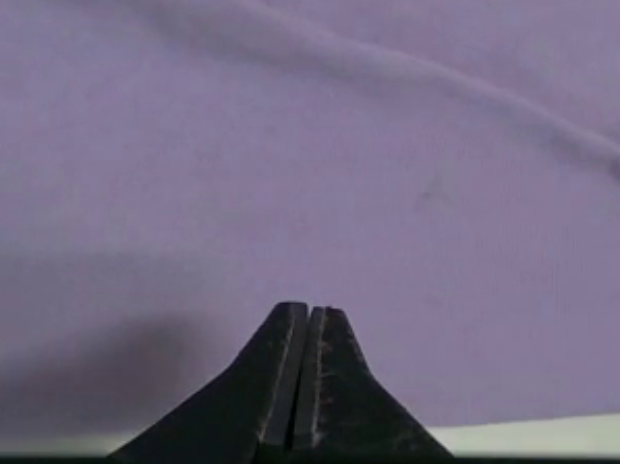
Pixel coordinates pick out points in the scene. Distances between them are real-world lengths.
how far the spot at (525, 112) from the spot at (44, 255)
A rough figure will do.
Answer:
Estimated: 15 centimetres.
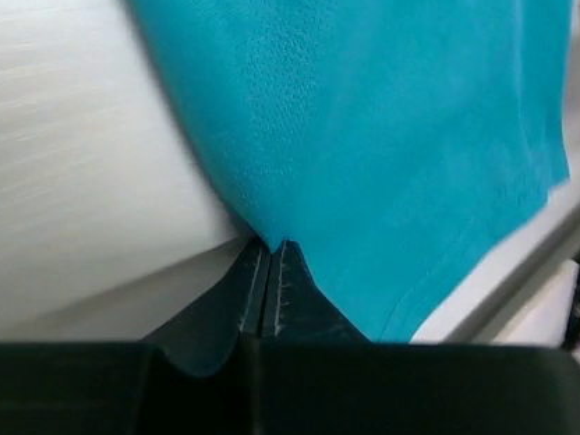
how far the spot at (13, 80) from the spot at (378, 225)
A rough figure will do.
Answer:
Estimated: 13 centimetres.
